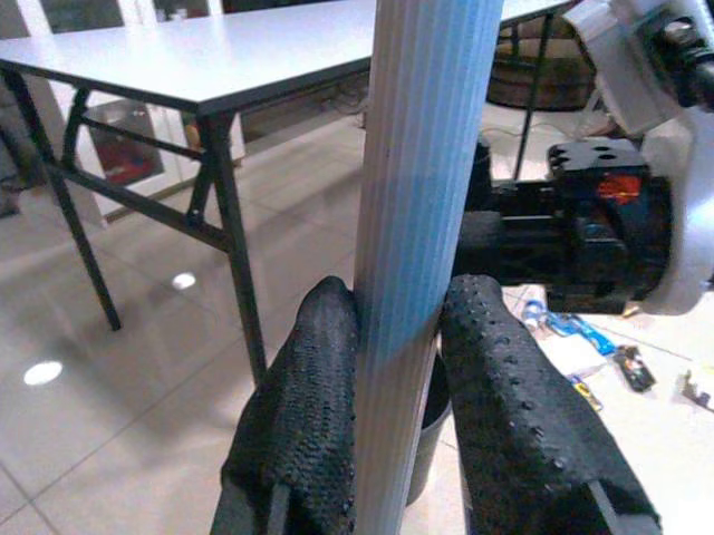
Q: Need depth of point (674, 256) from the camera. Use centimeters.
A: 14.4 cm
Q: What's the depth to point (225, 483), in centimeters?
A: 5.7 cm
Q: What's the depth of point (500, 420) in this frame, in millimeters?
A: 60 mm
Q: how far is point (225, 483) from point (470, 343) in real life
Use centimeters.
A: 4.5 cm
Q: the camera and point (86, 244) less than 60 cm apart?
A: No
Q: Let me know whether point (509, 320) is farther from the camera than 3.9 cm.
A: Yes
